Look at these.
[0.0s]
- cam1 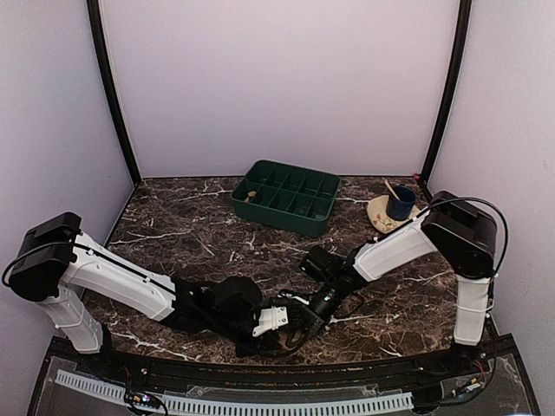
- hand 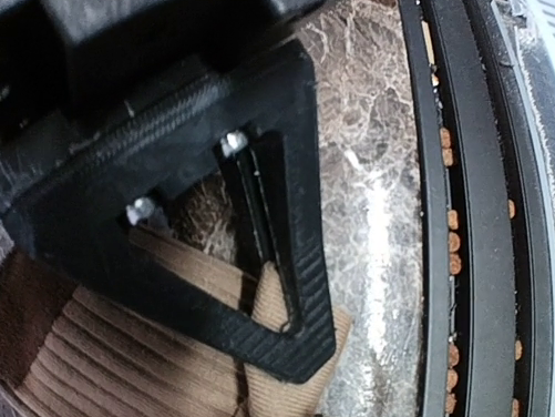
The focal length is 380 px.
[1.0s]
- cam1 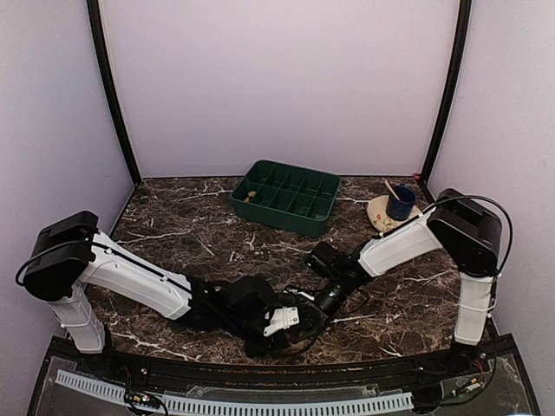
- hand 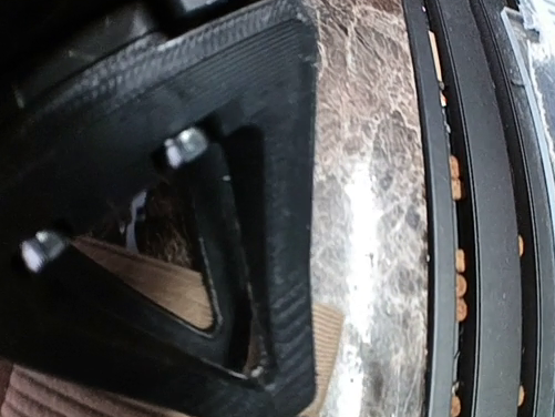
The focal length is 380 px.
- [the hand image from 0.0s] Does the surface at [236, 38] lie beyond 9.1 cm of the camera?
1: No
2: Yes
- 1
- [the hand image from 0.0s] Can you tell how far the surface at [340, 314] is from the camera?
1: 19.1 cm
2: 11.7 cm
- 2
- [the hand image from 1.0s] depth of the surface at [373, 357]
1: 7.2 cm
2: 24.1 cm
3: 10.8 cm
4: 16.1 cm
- 3
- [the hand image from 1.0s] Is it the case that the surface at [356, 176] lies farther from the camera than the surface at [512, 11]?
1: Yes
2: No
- 2
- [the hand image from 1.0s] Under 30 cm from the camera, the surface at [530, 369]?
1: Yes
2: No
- 1
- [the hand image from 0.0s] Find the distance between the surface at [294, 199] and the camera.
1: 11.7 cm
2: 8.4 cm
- 2
